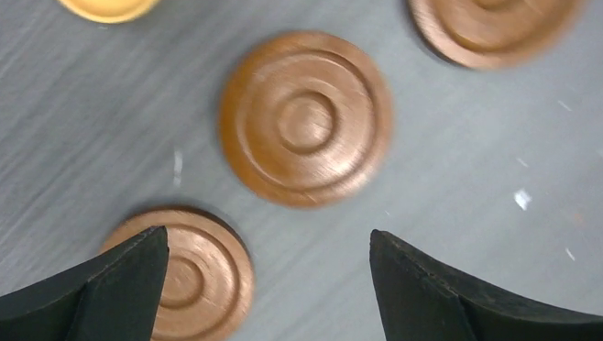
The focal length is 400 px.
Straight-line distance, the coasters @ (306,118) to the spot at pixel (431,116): 8.4 cm.
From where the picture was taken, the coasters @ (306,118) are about 25.2 cm away.
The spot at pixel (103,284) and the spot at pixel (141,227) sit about 17.2 cm from each other.
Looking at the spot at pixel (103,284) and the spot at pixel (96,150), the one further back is the spot at pixel (96,150).
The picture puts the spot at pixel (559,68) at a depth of 27.3 cm.
